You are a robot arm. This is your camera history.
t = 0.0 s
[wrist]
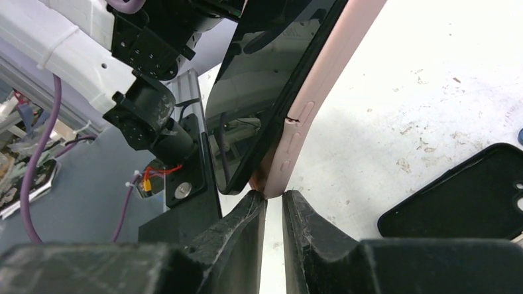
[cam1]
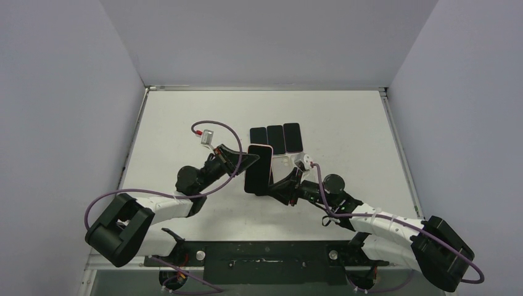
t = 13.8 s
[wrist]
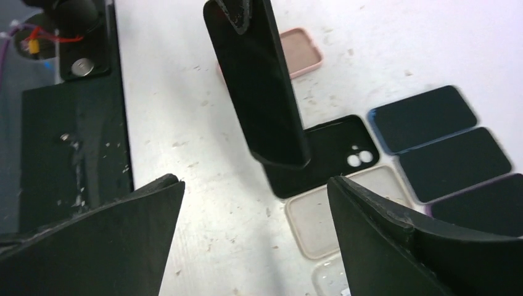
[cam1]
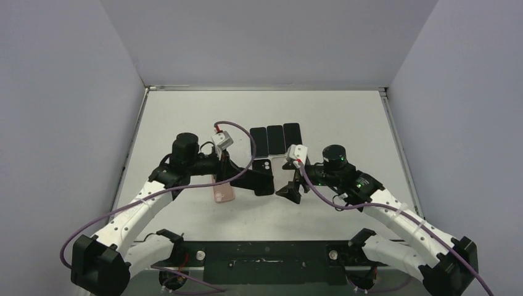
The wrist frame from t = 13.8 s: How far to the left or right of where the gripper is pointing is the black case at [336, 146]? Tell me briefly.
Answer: Maybe 10.7cm right.
